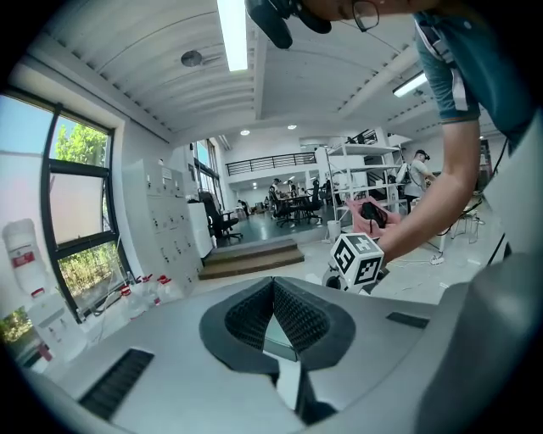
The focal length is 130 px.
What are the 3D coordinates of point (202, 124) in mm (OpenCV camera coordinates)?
(-1594, -2071, 2283)

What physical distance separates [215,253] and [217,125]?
2.852m

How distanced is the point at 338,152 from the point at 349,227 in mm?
1966

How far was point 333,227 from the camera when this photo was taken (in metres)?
2.987

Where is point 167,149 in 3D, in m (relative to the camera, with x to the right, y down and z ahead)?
(-2.378, -1.505, 2.194)

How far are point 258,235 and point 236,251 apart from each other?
86.5 cm

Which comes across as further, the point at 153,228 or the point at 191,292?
the point at 191,292

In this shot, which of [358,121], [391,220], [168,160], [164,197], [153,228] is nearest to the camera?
[153,228]

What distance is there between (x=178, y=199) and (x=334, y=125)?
408.3cm

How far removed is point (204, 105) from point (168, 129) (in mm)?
1070

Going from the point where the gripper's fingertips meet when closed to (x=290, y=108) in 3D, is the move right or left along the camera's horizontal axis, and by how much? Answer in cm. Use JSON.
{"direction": "right", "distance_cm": 38.0}

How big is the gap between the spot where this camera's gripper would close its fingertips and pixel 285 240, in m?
2.928

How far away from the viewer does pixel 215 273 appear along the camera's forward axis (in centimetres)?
210.3

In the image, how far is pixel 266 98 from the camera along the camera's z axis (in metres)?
2.024

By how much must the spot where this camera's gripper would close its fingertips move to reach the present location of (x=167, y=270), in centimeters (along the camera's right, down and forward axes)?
(-138.3, 65.3, 119.9)

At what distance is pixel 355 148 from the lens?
260.6cm

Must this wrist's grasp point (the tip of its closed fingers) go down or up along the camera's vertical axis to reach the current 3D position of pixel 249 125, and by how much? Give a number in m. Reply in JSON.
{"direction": "up", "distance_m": 2.087}

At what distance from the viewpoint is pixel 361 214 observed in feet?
7.125

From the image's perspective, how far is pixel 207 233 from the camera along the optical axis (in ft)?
8.752

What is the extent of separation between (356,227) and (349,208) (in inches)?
15.95

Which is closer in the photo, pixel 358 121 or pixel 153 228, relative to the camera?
pixel 153 228

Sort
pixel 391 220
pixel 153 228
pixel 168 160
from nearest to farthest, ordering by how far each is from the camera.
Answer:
pixel 153 228
pixel 391 220
pixel 168 160

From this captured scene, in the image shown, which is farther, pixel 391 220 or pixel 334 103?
pixel 334 103

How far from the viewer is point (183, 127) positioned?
219.5 centimetres

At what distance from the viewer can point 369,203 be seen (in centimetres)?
217.5

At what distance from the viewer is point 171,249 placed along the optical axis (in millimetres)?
1494

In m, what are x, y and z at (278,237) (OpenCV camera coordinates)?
(0.121, 0.513, 3.047)
